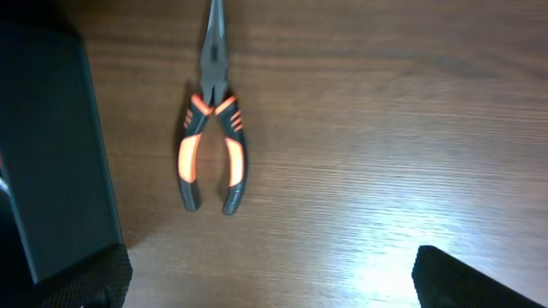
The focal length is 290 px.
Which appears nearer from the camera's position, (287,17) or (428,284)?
(428,284)

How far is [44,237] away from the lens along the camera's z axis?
0.594 feet

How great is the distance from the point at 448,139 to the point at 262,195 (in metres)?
0.149

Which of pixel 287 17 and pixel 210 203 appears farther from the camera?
pixel 210 203

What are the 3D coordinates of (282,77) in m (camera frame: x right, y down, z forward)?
(0.006, -0.056, 0.215)

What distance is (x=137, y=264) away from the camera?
266mm

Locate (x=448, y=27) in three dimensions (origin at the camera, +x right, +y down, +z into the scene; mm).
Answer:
(120, -87, 201)

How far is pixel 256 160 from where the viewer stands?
0.234m

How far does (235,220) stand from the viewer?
0.818ft

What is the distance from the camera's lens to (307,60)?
212mm

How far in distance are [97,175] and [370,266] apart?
240mm

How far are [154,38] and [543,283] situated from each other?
373mm

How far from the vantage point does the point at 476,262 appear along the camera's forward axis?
24.8cm

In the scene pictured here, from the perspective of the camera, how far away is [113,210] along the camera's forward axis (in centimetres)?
24.9

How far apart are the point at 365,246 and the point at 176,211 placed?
16.3cm

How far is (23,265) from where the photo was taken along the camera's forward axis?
0.867 feet

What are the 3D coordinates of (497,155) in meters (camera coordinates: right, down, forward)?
(0.171, 0.001, 0.223)

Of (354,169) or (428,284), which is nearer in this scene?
(428,284)

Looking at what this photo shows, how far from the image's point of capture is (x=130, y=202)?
25.0cm

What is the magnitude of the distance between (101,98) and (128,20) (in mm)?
63

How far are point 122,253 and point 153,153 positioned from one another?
157 mm

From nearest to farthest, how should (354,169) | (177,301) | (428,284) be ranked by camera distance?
(428,284) → (354,169) → (177,301)

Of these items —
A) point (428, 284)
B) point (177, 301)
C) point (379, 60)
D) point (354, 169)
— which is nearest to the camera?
point (428, 284)
